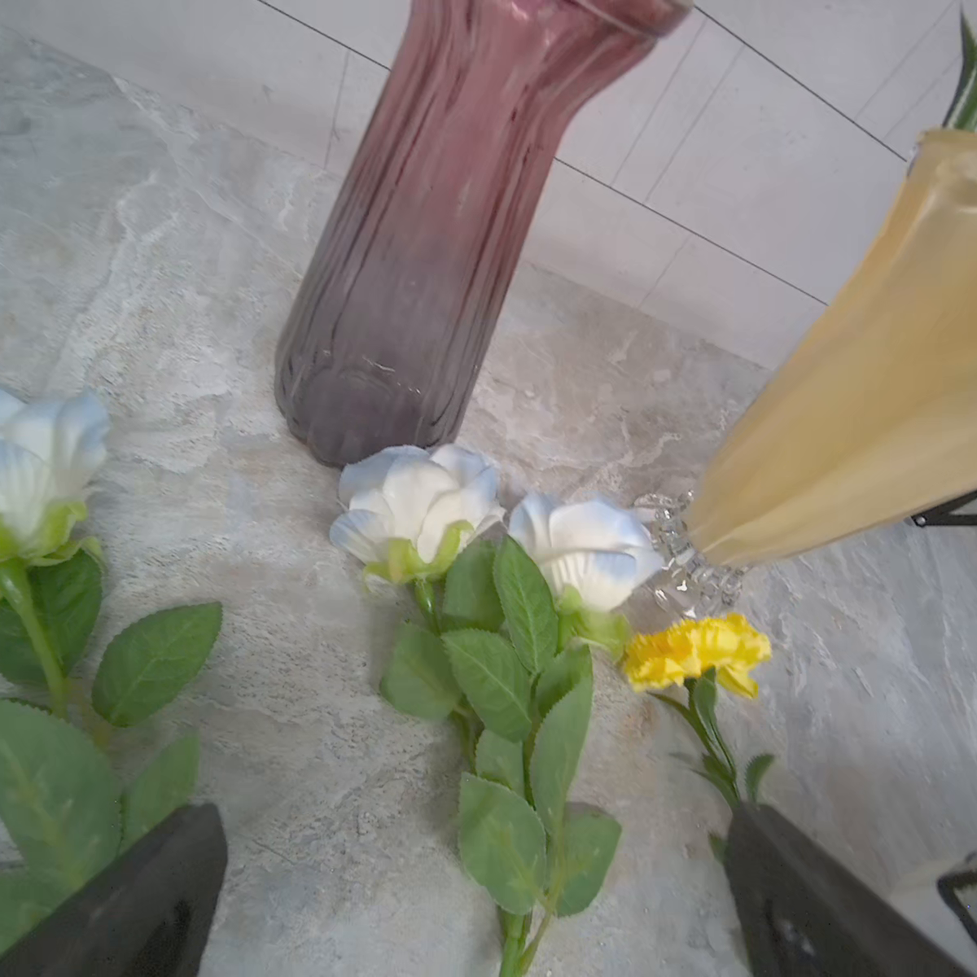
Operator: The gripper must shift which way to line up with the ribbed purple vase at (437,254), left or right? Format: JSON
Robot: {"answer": "left"}
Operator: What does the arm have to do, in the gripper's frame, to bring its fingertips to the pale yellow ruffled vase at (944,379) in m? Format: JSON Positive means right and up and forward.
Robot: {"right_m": 0.18, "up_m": 0.04, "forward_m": 0.14}
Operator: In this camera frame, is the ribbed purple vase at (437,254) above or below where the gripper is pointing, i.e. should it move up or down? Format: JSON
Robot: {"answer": "up"}
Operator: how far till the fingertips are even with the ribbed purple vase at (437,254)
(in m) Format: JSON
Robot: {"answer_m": 0.17}
